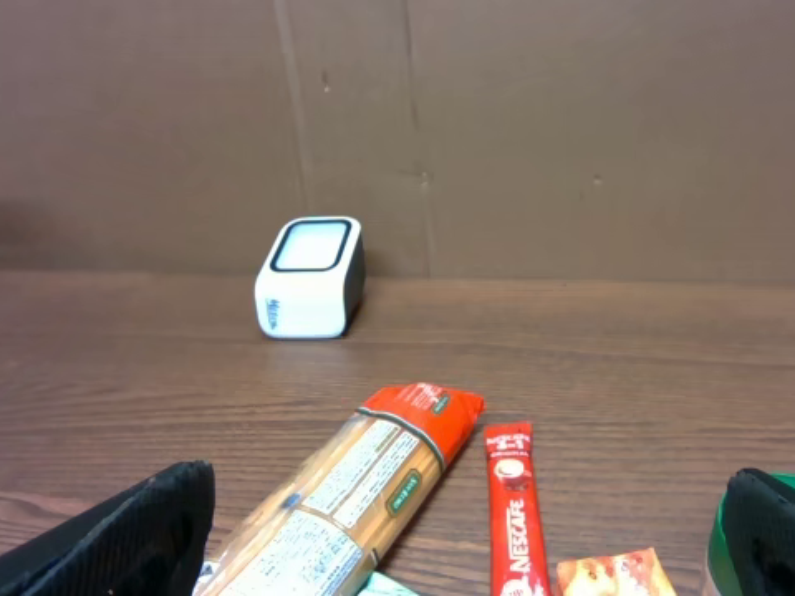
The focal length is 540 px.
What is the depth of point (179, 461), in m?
0.379
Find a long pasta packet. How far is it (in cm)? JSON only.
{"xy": [305, 547], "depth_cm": 26.2}
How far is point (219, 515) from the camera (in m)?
0.330
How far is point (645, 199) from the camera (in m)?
0.573
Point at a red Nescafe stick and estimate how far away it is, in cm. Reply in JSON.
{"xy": [519, 557], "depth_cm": 28.2}
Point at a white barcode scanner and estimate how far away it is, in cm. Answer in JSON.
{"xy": [313, 272], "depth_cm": 52.1}
